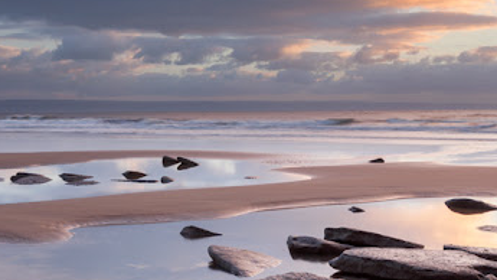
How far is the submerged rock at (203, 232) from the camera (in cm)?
616.8
